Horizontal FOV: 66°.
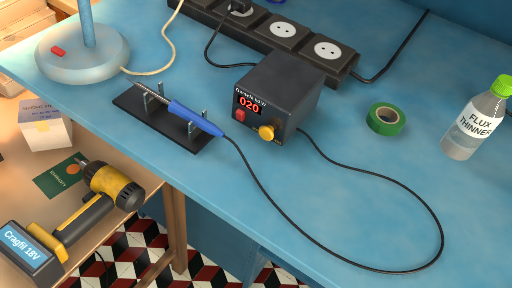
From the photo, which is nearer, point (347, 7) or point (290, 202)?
point (290, 202)

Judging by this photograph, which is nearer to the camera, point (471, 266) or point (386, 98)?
point (471, 266)

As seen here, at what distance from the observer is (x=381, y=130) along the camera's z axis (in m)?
0.66

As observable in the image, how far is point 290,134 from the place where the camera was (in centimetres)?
62.2

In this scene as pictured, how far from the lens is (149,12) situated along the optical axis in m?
0.81

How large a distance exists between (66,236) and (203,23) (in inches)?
18.43

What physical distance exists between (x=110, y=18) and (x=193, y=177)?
0.42 metres

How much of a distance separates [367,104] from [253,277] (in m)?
0.79

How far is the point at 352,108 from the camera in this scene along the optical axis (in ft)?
2.28

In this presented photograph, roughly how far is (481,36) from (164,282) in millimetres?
1148

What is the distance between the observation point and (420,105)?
2.367 ft

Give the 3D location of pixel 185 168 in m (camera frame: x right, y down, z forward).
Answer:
(-0.102, 0.035, 0.574)

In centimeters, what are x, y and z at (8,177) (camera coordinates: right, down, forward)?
(-46.6, 6.3, 74.6)

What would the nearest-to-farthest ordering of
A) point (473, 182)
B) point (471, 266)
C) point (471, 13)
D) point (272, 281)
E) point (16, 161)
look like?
point (471, 266)
point (473, 182)
point (16, 161)
point (471, 13)
point (272, 281)

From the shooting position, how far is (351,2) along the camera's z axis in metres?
0.93

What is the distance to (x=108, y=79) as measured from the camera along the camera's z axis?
2.207ft

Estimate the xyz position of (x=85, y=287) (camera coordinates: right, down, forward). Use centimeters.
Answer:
(-54.6, 45.9, 126.8)

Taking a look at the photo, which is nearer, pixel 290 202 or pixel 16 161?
pixel 290 202

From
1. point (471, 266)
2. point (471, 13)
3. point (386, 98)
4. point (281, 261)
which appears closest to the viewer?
point (471, 266)

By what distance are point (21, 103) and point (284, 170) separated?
528 mm

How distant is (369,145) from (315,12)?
38.3 cm

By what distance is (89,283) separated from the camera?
127.8cm

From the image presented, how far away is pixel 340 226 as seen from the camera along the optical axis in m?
0.54
